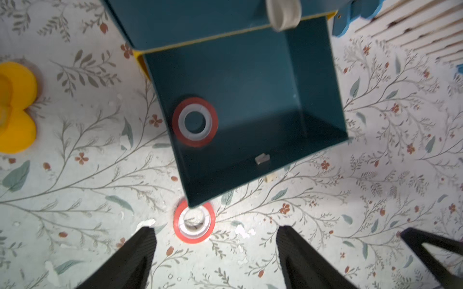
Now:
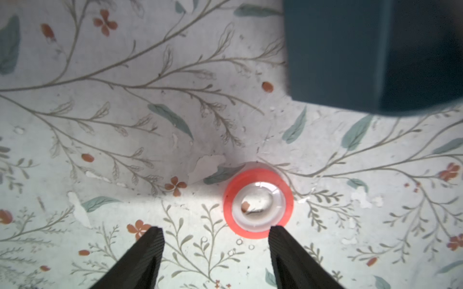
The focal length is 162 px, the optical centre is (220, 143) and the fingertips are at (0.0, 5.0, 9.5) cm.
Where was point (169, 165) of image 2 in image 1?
[119, 230]
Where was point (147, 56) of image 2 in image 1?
[105, 172]
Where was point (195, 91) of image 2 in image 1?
[133, 185]
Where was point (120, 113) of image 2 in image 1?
[88, 204]
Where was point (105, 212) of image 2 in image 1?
[71, 272]
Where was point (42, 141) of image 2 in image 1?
[31, 228]
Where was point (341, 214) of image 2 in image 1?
[232, 244]
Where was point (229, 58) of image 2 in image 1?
[151, 167]
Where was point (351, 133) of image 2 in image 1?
[225, 196]
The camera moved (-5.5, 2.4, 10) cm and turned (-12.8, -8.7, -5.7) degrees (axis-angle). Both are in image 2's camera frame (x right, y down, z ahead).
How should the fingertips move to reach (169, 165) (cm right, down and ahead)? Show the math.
Match in image 1: (119, 230)
Lens distortion: small
Corrected for the turn = (119, 230) rotated by (12.8, 8.7, 5.7) degrees = (151, 176)
Disparity in x = 151 − 169 = -18 px
Pixels from centre = 151 − 220 = -69 px
Depth = (focal length × move right − pixels from centre × move ahead) / disparity = (162 × (-5.5) − (-69) × 10) / (-18) = (-891 − (-690)) / (-18) = -201 / (-18) = 11.2 cm
Right of the camera = (x − centre x) × depth / focal length = (169 − 220) × 11.2 / 162 = -3.5 cm
Down from the camera = (y − centre y) × depth / focal length = (165 − 143) × 11.2 / 162 = 1.5 cm
Offset = (right, down, depth) − fingertips = (-3.5, 1.5, 11.2) − (0.0, 5.0, 9.5) = (-3.5, -3.5, 1.7) cm
If I closed now, would that point be between the fingertips? no
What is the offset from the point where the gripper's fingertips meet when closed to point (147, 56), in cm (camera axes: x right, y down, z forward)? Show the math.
Match in image 1: (105, 172)
Lens distortion: small, but non-square pixels can throw off triangulation
Depth ≈ 9.5 cm
Right of the camera ≈ -4.2 cm
Down from the camera ≈ -4.8 cm
Offset = (right, down, depth) − fingertips = (-4.2, -4.8, 9.5) − (0.0, 5.0, 9.5) = (-4.2, -9.8, 0.0) cm
If I closed now, would that point be between the fingertips? no
